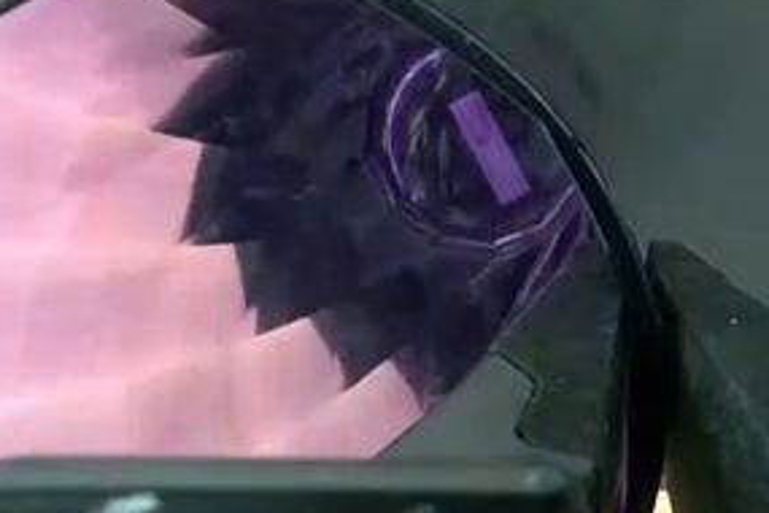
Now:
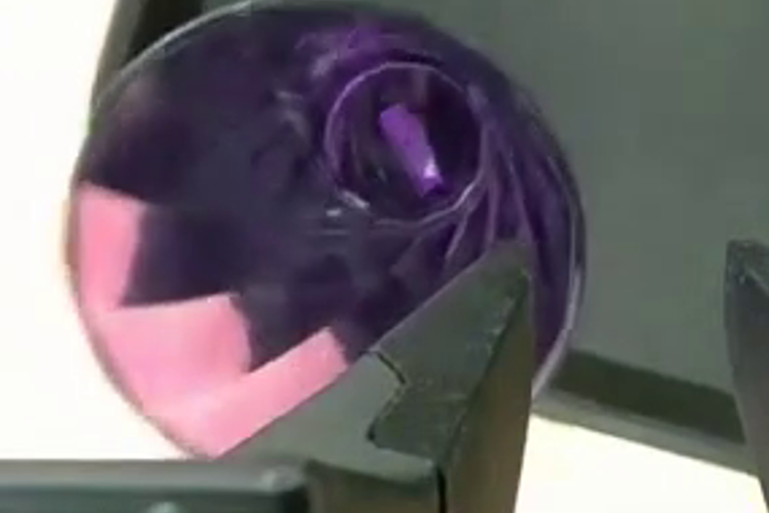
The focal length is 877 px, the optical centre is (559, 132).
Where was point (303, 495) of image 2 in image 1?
on the gripper
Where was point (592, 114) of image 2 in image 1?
out of view
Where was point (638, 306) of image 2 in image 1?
out of view
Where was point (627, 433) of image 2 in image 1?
out of view
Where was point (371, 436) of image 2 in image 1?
on the gripper
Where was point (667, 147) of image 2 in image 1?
out of view
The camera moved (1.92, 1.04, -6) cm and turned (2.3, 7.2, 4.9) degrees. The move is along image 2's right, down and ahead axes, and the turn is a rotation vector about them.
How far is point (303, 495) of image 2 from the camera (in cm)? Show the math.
Same point in image 1: it moves with the camera, so can't triangulate
Depth ≈ 3.4 cm
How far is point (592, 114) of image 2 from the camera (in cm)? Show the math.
Same point in image 1: out of view, so can't triangulate
Depth ≈ 31.4 cm
